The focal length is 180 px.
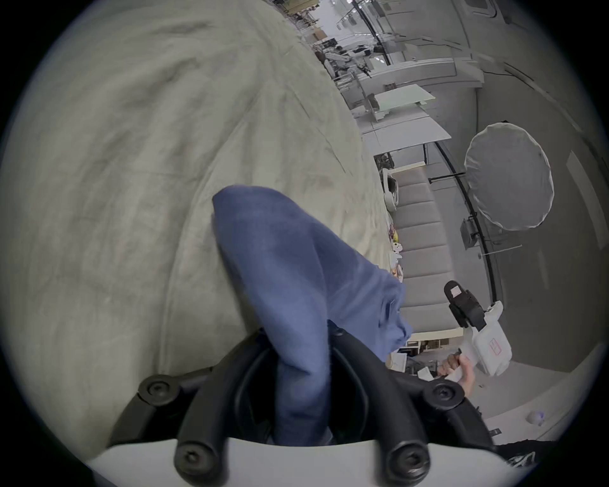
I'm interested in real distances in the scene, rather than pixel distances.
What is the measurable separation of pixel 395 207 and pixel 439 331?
2.445ft

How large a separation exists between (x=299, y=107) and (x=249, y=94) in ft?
0.370

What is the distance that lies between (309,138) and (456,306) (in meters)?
0.390

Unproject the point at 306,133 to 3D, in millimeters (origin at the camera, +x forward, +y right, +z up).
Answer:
(214, 3, 150)

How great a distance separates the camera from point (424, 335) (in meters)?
0.709

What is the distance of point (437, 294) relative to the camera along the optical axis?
2.571 feet

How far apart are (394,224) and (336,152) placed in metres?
0.913

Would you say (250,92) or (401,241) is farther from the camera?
(401,241)

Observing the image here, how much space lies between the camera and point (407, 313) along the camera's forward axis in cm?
83.5

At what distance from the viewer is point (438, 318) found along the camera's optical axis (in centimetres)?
72.7

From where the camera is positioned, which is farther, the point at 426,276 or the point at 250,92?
the point at 426,276

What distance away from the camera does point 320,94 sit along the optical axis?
312 millimetres

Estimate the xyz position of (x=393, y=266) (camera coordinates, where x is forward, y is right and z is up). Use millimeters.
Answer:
(704, 380, -94)

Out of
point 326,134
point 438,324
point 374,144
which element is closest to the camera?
point 326,134

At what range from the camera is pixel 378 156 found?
2550mm

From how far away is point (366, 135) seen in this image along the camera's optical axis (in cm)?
298.4

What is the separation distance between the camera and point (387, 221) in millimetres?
868

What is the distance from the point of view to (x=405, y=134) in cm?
239.0

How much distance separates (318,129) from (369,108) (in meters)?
4.037

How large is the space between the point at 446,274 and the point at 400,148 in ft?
7.730

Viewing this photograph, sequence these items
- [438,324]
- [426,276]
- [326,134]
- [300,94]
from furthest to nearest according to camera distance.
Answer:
[426,276] > [438,324] > [326,134] > [300,94]

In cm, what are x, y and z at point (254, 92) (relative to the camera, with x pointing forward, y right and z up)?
(12.8, -4.8, 14.7)

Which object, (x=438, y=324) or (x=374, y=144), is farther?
(x=374, y=144)
